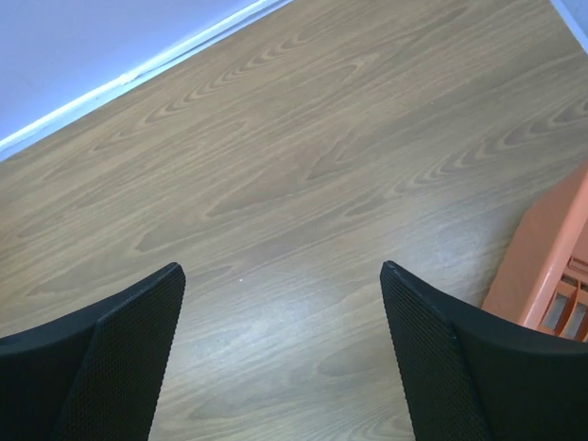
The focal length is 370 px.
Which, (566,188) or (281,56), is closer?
(566,188)

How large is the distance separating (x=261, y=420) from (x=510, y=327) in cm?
36.8

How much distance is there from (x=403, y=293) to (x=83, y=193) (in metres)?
0.531

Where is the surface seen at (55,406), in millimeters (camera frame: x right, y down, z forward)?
(-46, 36, 71)

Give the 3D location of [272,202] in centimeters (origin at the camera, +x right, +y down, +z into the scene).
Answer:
(-2.5, -2.0, 43.6)

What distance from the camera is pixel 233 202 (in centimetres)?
45.2

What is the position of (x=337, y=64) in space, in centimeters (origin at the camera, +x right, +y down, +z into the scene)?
(5.2, -18.9, 44.9)

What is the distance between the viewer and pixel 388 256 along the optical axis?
38.4cm

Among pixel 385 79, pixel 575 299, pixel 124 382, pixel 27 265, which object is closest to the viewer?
pixel 124 382

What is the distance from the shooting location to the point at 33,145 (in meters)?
0.580

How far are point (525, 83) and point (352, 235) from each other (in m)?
0.237

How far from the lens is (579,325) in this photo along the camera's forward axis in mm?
307

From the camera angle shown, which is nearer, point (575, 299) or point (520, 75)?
point (575, 299)

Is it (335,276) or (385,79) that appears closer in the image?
(335,276)

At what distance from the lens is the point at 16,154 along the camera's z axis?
588 mm

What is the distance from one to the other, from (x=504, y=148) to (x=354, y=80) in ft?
0.592

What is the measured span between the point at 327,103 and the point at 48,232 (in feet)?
1.422

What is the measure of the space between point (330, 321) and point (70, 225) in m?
0.392

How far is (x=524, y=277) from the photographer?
0.221 meters

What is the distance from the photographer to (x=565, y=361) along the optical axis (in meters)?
0.048

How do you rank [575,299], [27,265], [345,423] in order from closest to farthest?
[575,299], [345,423], [27,265]

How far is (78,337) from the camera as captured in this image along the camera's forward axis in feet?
0.261

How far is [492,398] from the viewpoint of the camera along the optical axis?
0.216 ft
